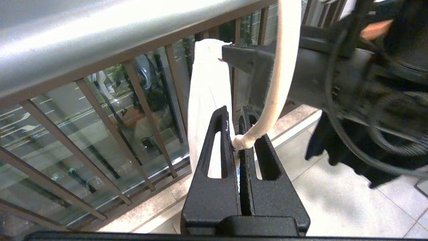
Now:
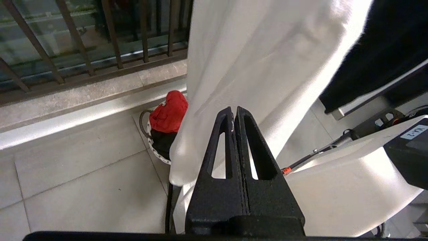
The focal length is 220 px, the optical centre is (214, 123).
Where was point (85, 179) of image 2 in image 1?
out of view
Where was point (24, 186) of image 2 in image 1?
out of view
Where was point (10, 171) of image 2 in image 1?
out of view
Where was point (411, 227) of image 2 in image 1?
out of view
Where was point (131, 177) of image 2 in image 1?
out of view
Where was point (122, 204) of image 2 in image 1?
out of view
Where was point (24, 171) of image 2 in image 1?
out of view
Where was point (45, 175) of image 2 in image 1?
out of view
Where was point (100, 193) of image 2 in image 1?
out of view
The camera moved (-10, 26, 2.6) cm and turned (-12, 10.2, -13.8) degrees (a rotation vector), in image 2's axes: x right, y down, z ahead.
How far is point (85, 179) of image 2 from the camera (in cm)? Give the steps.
Same point in image 1: out of view, so can't triangulate
Depth by eye: about 105.6 cm
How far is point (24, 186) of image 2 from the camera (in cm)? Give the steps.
Same point in image 1: out of view, so can't triangulate
Depth by eye: about 98.1 cm
